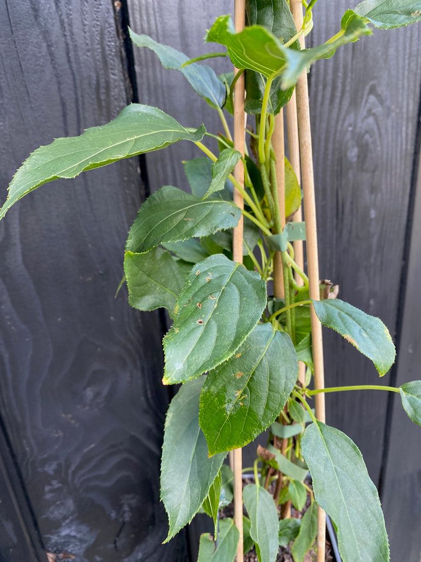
Quick one: the spot at (228,411) or the green stem near (352,388), which is farther out from the camera?
the green stem near (352,388)

How far back is the spot at (8,134) relative to the green leaf near (185,460), as seen by the camera (centimetres)?
11.1 centimeters

please estimate depth for the bamboo support stake near (297,169)
Use centimetres.
35.5 centimeters

How far from the camera would you say the spot at (360,89) is (centimetres)?
43.8 centimeters

what is distance between the bamboo support stake near (297,169) and the green stem near (352,388)
Use centimetres.
18.5 centimeters

Kindly provide the distance between the green leaf near (185,460) and the spot at (228,411). Use centimetres.
6.5 centimeters

